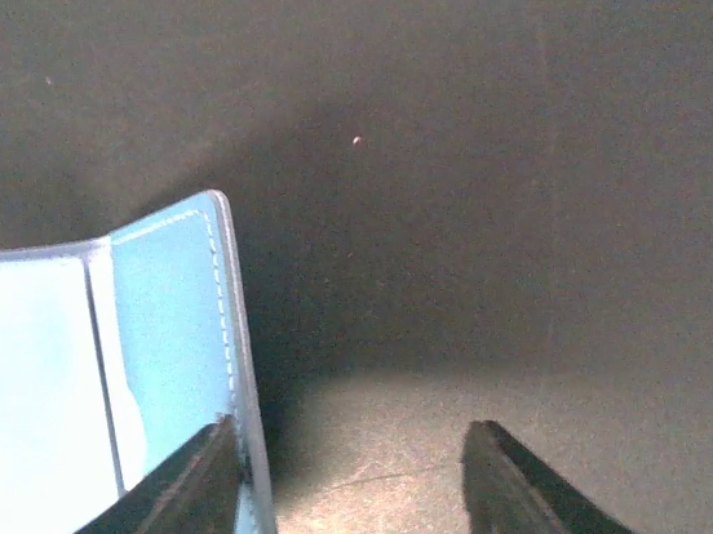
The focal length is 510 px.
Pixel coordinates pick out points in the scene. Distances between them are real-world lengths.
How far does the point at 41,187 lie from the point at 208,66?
60 mm

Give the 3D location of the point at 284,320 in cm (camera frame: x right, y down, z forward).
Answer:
(-2.0, 1.5, 14.2)

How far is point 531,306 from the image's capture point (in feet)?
0.463

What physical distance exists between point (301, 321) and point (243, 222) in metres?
0.032

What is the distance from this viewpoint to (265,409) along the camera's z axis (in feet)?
0.471

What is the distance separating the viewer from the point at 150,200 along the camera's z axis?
0.142 m

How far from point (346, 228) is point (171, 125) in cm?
5.8

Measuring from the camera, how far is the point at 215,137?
141 millimetres

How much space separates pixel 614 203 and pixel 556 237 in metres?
0.018

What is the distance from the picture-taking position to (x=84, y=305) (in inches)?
5.55

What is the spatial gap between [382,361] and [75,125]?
4.36 inches

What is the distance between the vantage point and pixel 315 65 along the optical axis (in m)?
0.139

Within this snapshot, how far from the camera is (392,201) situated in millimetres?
141

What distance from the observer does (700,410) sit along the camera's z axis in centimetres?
14.2

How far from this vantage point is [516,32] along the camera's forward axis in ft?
0.452

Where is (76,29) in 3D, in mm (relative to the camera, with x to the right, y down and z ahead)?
(-79, -68, 140)

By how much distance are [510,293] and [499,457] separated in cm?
7.3

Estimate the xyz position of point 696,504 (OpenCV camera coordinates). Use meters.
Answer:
(0.095, 0.067, 0.143)
